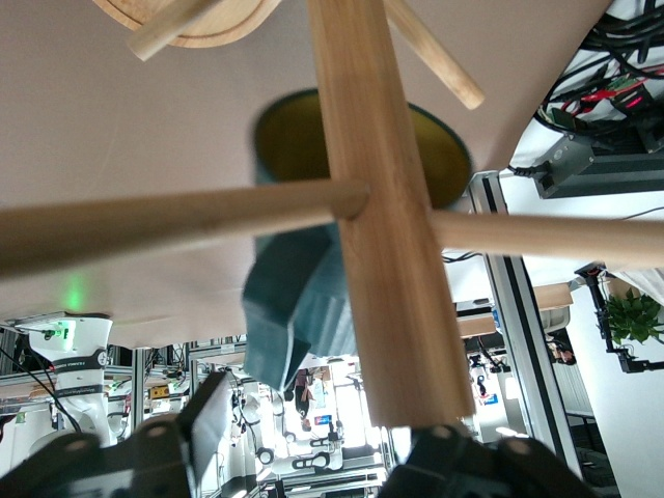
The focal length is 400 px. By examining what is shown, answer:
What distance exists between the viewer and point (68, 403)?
3.437 ft

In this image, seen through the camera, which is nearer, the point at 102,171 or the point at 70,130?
the point at 70,130

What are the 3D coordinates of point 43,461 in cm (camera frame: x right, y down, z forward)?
(-7.2, 5.1, 9.8)

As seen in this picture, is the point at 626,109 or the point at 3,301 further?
the point at 3,301

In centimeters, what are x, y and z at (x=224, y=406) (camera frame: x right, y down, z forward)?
(-4.3, 5.9, 15.6)

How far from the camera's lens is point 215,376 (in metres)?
0.153

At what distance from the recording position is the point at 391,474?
0.089m

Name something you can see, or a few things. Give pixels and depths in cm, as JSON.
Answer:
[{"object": "cup", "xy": [296, 301], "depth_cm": 11.8}, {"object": "post", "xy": [384, 259], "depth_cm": 9.1}]

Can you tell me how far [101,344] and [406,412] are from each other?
4.137ft

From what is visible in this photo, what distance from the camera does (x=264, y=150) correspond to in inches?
5.60

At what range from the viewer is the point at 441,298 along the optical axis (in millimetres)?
91

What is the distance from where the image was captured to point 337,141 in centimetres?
10.3

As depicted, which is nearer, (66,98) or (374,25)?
(374,25)

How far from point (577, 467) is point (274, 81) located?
21.79 inches

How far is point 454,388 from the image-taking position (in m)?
0.084

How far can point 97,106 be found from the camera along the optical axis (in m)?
0.376

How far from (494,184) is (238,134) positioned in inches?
15.38

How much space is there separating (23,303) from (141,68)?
2.840 feet
